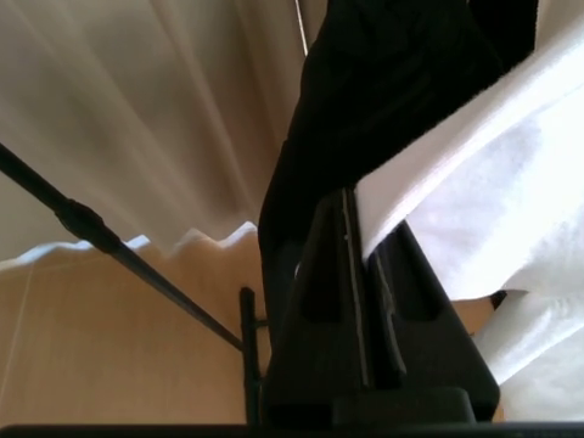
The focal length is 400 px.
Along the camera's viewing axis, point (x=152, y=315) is 126 centimeters out.
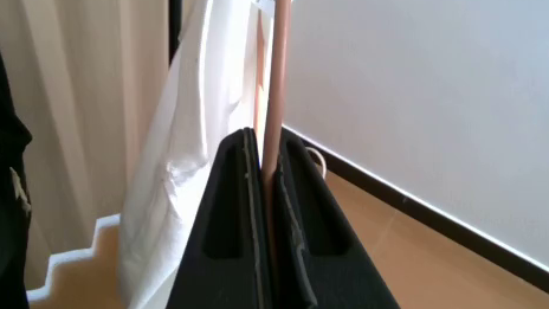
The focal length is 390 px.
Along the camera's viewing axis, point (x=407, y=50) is 127 centimeters out.
